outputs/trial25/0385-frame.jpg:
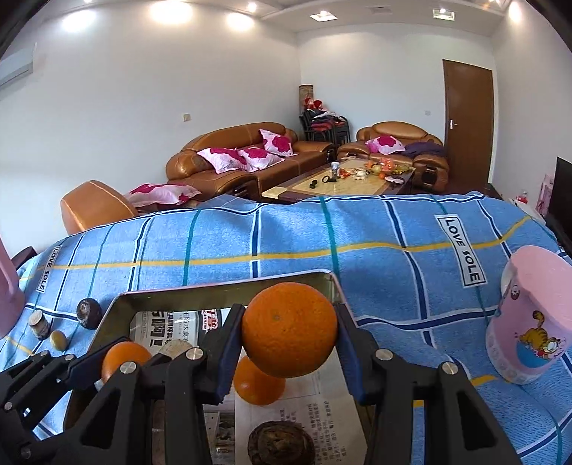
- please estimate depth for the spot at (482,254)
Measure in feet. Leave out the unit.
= 0.6
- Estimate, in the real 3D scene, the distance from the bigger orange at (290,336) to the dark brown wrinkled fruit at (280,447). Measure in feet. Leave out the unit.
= 0.2
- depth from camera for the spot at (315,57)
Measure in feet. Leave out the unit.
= 11.1
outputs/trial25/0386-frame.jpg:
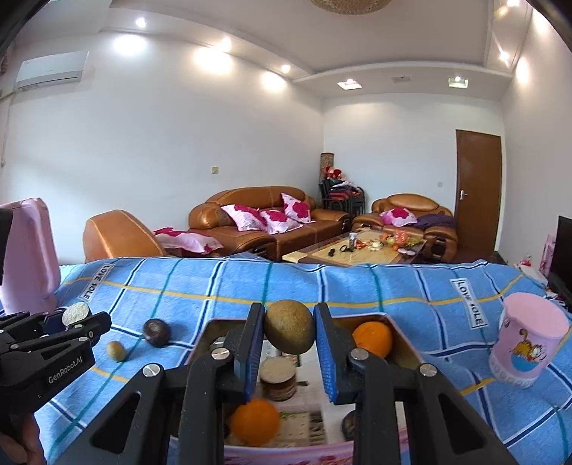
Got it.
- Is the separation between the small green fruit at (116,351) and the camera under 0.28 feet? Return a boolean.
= False
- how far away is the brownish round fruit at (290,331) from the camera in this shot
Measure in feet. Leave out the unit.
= 0.3
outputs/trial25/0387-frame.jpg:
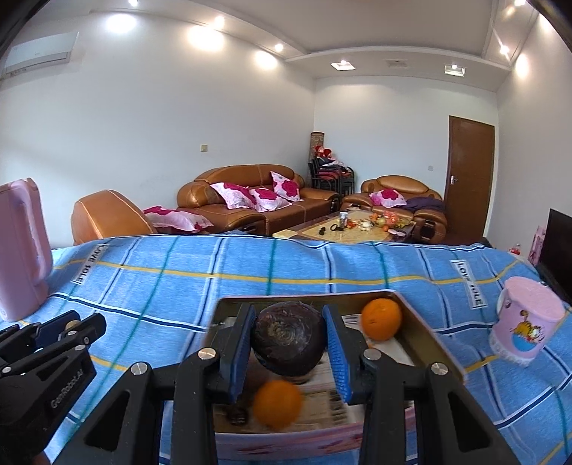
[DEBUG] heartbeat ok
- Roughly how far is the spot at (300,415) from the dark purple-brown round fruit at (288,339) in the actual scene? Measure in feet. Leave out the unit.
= 0.3
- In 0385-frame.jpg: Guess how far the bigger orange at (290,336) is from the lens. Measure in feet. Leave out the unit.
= 0.3
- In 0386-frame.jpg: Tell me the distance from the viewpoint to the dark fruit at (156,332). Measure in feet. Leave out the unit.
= 0.7
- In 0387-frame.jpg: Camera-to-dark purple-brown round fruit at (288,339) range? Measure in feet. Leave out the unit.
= 0.3
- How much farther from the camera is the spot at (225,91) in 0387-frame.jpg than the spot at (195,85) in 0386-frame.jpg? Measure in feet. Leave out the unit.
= 1.1
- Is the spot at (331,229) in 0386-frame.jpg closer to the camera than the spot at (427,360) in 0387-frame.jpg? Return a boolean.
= False
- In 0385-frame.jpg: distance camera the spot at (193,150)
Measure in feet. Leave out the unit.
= 7.2
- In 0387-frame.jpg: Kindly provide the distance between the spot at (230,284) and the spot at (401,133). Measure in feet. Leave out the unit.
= 13.8
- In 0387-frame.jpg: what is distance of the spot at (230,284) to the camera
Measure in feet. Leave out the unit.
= 0.9
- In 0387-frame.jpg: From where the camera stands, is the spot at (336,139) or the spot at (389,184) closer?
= spot at (389,184)
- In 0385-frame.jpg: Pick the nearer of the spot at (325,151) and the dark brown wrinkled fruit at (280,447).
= dark brown wrinkled fruit at (280,447)
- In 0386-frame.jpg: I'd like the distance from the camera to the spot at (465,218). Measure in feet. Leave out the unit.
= 10.0
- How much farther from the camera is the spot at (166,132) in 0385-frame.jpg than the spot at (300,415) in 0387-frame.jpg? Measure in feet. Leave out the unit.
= 6.4
